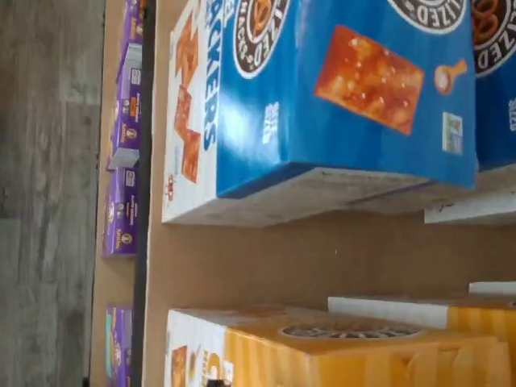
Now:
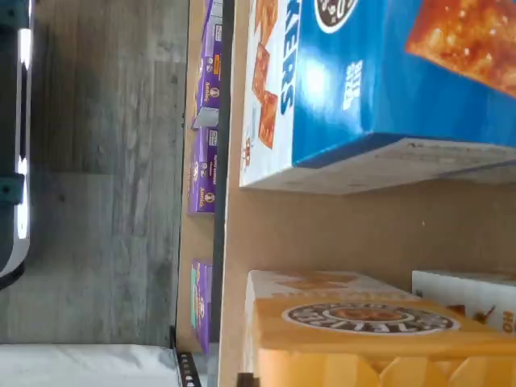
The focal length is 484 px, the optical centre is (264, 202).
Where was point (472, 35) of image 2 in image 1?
[367, 82]
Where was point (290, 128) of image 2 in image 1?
[214, 162]
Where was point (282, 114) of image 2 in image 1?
[205, 150]
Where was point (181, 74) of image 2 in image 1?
[94, 115]
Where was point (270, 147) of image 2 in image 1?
[194, 181]
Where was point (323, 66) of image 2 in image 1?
[243, 107]
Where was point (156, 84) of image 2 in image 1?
[68, 125]
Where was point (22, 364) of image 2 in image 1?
out of view
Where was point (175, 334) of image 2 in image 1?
out of view
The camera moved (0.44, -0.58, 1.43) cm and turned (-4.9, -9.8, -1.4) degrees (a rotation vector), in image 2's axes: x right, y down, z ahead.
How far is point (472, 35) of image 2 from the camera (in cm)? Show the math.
In image 1: (367, 82)
Lens distortion: small
Without the rotation = (367, 82) rotated by (4.9, 9.8, 1.4) degrees = (466, 33)
Shift in x = 466 - 472 = -6 px, too small to triangulate
Depth by eye: about 12.6 cm
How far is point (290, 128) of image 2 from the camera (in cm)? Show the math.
In image 1: (214, 162)
Lens distortion: small
Without the rotation = (214, 162) rotated by (4.9, 9.8, 1.4) degrees = (298, 120)
Shift in x = 298 - 290 = 8 px, too small to triangulate
Depth by eye: about 20.7 cm
